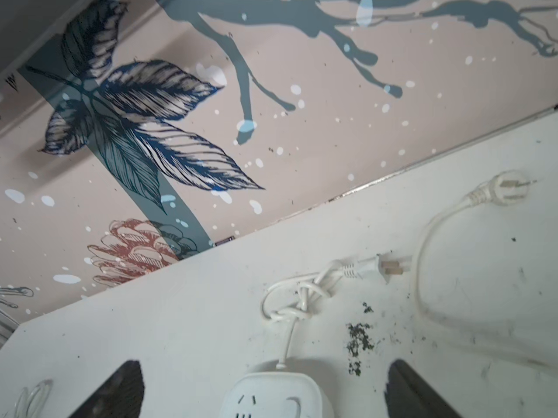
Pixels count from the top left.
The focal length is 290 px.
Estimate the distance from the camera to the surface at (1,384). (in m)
0.541
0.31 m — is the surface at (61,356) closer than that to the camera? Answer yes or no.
no
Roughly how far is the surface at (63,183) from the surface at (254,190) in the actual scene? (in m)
0.347
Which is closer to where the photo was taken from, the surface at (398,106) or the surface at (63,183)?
surface at (398,106)
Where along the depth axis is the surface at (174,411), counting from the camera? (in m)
0.319
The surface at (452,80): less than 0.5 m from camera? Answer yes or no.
yes
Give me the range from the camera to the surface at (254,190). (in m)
0.498
